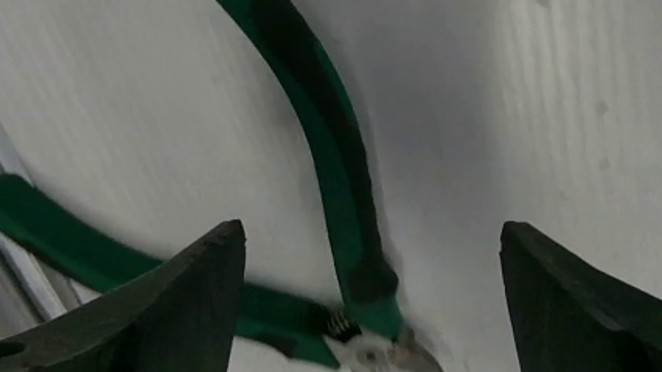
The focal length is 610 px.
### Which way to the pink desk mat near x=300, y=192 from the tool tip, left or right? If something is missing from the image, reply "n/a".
n/a

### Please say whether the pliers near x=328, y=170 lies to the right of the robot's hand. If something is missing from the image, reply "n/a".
no

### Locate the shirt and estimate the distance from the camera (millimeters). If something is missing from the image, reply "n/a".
n/a

